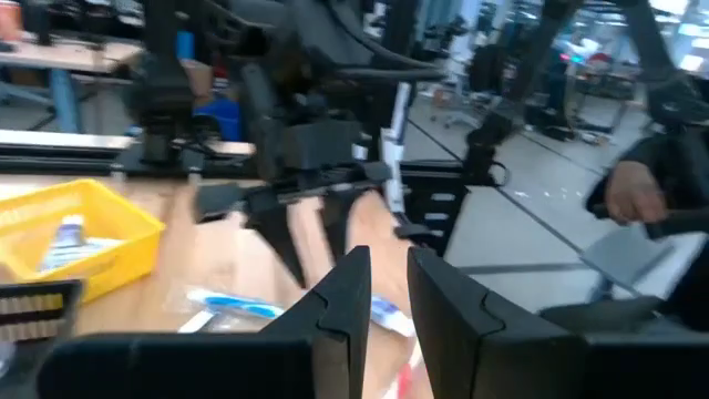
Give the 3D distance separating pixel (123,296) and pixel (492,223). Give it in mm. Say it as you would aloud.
two thousand three hundred sixty-four millimetres
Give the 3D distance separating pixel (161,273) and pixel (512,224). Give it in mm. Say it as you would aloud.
two thousand four hundred twenty-five millimetres
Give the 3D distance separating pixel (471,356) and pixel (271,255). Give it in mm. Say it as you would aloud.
three hundred ninety-eight millimetres
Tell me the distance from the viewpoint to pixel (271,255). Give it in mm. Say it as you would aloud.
four hundred thirty-eight millimetres
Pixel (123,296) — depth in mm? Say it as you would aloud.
three hundred forty-two millimetres
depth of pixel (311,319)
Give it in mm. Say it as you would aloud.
sixty-four millimetres
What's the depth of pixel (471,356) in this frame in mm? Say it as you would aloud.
sixty-two millimetres
